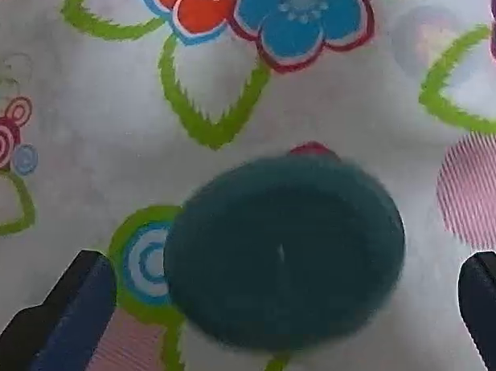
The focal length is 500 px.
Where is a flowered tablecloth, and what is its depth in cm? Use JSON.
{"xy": [371, 75], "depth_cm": 24.5}
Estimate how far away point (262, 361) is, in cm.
21.0
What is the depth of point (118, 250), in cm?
22.5
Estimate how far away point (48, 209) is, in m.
0.23
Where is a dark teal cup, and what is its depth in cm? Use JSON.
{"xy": [284, 255], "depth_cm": 11.9}
